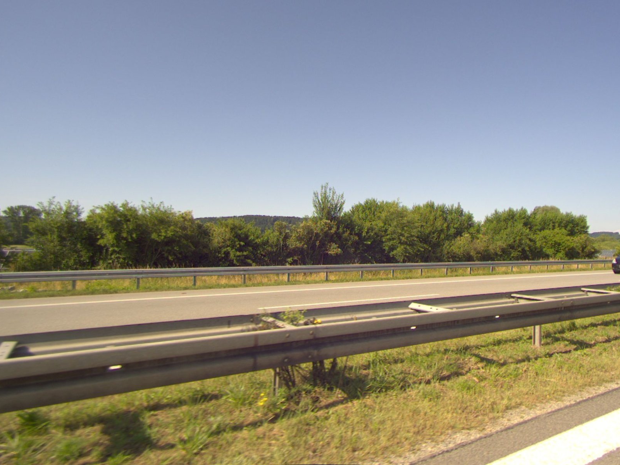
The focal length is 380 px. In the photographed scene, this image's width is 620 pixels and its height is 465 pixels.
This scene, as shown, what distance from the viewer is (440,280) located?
16.2 m

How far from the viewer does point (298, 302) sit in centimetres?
973

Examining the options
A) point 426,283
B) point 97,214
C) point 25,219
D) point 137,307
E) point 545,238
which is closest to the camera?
point 137,307

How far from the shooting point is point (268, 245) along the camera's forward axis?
2633 cm

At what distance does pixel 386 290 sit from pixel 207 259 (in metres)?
15.5

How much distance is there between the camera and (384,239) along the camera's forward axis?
102 feet

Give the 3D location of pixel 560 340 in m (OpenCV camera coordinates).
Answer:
(3.70, 1.53, 5.49)

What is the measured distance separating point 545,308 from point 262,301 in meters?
6.65

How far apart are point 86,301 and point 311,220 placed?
1987cm

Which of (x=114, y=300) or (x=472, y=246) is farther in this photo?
(x=472, y=246)

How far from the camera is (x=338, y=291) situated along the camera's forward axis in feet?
39.9

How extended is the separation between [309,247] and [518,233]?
23.8 m

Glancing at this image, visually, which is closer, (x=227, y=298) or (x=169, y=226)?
(x=227, y=298)

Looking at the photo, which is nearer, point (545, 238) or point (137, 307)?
point (137, 307)

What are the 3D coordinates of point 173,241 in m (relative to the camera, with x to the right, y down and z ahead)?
(-8.19, 0.54, 23.24)

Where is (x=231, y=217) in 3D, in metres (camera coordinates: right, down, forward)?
(-5.39, -0.95, 26.63)

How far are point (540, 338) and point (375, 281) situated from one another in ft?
33.6

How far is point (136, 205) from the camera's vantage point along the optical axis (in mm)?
24275

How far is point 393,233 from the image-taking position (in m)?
31.3

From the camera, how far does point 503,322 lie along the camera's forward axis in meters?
4.52

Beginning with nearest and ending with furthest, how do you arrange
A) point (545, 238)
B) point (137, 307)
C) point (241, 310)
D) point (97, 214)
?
point (241, 310) → point (137, 307) → point (97, 214) → point (545, 238)

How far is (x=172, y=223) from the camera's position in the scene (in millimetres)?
24093

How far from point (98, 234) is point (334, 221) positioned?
15726 millimetres
